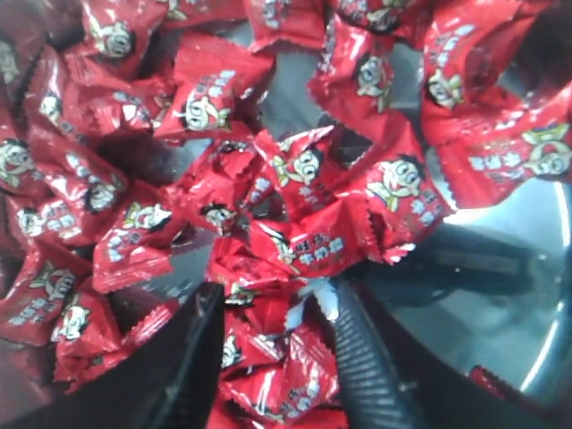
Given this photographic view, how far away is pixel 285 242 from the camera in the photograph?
0.13 m

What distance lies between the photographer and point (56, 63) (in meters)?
0.14

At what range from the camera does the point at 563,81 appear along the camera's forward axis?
0.12 m

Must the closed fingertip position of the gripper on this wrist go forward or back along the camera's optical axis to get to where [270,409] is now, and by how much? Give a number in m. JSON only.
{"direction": "forward", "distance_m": 0.020}

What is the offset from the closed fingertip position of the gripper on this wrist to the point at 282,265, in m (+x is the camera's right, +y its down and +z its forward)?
(0.000, -0.010, 0.015)

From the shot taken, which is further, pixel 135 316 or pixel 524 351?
pixel 135 316

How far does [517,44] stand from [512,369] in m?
0.10

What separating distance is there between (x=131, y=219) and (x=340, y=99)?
7.8cm

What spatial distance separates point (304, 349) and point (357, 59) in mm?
91

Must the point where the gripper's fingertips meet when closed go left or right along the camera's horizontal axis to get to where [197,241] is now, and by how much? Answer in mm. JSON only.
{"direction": "left", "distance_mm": 32}

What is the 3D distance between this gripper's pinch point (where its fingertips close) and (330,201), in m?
0.04

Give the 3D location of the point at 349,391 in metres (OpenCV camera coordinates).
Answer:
(0.015, 0.045, 0.103)

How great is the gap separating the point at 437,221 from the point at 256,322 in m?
0.06

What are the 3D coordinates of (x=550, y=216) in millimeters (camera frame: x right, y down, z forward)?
(80, 6, 133)

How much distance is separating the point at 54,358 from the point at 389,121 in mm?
149

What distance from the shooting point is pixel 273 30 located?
0.13 metres

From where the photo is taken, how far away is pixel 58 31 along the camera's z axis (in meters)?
0.15

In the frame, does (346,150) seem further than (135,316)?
No

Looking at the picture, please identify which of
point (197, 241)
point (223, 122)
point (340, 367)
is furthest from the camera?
point (197, 241)

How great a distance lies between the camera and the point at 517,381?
140 mm

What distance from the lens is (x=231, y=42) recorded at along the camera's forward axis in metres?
0.14

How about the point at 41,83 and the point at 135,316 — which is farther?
the point at 135,316

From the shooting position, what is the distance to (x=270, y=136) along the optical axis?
0.13 m

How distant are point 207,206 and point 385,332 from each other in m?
0.07

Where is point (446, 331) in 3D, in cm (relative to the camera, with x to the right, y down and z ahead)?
(5.3, 4.4, 14.4)

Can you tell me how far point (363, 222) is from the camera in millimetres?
131

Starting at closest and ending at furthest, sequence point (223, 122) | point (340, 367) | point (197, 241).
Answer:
point (340, 367), point (223, 122), point (197, 241)
